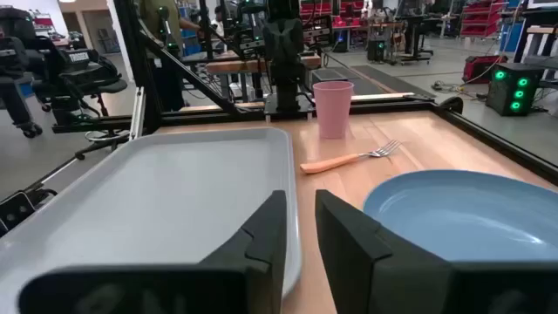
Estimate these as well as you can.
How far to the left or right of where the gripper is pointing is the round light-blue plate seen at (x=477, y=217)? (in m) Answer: right 0.220 metres
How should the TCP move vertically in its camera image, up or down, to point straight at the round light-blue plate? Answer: down
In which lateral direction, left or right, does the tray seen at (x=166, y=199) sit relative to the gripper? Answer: left
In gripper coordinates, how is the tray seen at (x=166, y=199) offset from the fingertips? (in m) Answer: left 0.180 metres, down 0.150 metres, forward 0.276 metres
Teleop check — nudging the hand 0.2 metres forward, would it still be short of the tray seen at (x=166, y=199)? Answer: yes
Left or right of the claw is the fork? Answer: right
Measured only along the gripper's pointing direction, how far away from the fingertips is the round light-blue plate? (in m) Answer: 0.183 metres
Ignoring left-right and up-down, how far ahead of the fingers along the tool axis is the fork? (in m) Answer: 0.331 metres
